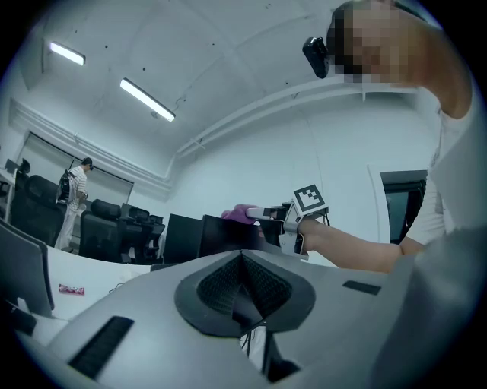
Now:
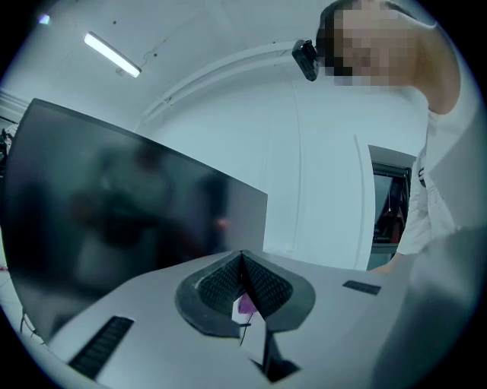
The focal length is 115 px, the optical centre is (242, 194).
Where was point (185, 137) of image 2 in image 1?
[218, 175]
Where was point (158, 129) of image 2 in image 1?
[191, 165]
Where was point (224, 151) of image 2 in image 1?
[256, 188]
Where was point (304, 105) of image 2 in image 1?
[321, 141]
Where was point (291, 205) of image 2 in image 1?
hidden
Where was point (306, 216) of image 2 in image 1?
hidden
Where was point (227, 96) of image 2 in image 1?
[252, 136]
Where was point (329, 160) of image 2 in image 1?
[348, 191]
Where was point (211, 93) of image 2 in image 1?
[236, 133]
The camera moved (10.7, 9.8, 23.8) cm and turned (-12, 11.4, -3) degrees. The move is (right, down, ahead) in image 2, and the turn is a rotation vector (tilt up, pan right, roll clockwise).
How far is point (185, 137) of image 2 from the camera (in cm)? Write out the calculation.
Same point in image 1: (218, 175)
Lens distortion: too large to triangulate
Depth by eye ≈ 162.1 cm
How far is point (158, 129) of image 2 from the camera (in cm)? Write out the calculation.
Same point in image 1: (191, 165)
Lens distortion: too large to triangulate
Depth by eye ≈ 219.6 cm
